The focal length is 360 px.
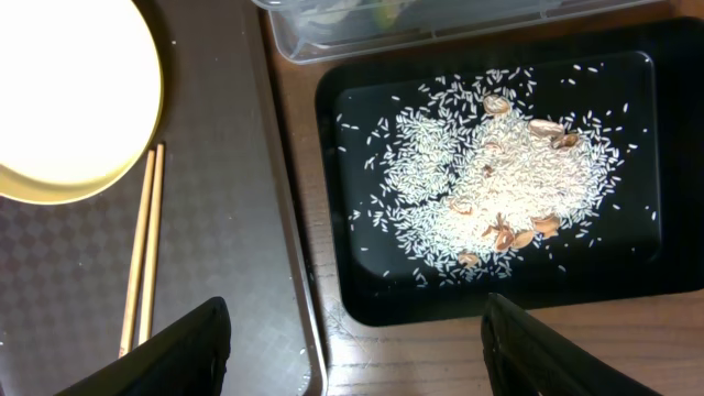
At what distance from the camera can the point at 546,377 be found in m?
0.065

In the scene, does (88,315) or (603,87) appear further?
(88,315)

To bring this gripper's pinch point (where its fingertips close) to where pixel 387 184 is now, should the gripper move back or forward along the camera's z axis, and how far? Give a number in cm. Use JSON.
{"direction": "forward", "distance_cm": 19.0}

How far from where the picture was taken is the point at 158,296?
0.299 metres

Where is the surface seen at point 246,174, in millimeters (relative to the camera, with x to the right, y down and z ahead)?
(-82, -18, 287)

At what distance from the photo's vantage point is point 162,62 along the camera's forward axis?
0.280 meters

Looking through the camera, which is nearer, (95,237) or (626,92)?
(626,92)

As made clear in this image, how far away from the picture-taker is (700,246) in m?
0.262

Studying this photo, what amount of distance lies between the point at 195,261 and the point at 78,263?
10.0 cm

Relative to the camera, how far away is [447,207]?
284 mm

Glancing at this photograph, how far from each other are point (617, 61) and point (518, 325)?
288 millimetres

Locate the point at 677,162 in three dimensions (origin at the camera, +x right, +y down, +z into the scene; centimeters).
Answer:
(24.8, -2.6, 26.7)

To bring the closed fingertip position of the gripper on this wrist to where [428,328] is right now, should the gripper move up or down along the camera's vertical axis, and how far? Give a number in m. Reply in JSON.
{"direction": "down", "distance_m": 0.076}

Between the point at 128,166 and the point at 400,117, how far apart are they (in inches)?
8.46

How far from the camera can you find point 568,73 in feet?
0.890

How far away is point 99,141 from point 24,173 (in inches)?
2.66

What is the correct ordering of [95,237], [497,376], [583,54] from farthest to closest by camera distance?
[95,237]
[583,54]
[497,376]

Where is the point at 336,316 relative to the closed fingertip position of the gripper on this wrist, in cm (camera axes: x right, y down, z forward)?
(-1.0, 6.6, 20.5)

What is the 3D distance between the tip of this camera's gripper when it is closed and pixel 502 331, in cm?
3.8

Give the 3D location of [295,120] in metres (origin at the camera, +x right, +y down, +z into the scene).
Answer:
(-0.042, -0.060, 0.283)

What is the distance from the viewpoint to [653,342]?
0.969ft

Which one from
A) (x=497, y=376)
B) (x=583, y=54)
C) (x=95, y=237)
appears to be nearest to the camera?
(x=497, y=376)

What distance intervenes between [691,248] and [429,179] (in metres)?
0.202

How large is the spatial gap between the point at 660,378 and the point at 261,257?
350mm

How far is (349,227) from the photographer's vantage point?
0.950 feet

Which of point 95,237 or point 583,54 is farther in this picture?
point 95,237

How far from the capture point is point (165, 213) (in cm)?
29.2
